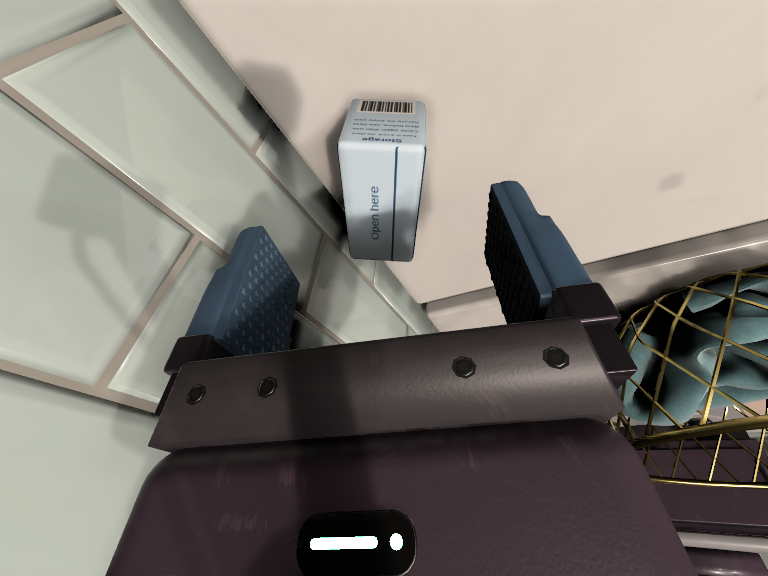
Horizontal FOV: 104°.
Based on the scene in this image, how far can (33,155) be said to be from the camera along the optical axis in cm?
10.1

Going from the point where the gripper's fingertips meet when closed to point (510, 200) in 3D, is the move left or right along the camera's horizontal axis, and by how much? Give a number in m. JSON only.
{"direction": "right", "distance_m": 0.044}

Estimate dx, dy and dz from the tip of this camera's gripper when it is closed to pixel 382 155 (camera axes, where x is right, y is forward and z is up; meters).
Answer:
(0.001, 0.004, 0.039)

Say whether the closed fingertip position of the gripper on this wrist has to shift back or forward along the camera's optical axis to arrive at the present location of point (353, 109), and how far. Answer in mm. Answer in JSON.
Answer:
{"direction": "forward", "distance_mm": 22}

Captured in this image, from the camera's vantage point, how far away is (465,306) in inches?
12.25

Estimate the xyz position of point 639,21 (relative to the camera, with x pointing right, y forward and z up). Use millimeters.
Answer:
(110, 130, 115)

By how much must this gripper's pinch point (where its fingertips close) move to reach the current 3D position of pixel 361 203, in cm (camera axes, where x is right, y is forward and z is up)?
(-1.0, 2.5, 2.3)

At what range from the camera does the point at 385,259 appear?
0.614 ft

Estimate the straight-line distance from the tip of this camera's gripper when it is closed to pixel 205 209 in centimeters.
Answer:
9.4

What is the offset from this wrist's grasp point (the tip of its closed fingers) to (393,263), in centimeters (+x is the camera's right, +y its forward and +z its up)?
(1.0, 13.4, 0.1)

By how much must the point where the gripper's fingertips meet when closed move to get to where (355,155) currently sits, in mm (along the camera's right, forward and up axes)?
(-11, 5, 39)

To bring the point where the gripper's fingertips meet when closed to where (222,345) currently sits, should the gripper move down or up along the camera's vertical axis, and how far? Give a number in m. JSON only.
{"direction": "down", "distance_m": 0.038}

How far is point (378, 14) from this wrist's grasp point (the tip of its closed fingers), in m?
0.102

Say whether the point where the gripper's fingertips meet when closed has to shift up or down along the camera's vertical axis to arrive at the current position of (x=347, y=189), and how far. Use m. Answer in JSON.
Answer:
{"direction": "up", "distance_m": 0.029}

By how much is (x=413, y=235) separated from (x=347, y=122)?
0.215 feet

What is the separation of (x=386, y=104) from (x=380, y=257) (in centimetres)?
8.2

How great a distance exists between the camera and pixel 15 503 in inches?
3.16

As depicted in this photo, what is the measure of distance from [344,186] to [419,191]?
0.037 meters

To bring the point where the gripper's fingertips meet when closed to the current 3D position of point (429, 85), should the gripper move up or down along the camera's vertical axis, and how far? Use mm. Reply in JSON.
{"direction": "up", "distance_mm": 84}

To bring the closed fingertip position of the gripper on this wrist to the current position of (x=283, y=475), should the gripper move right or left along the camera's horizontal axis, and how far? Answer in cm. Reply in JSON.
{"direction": "left", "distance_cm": 1.7}
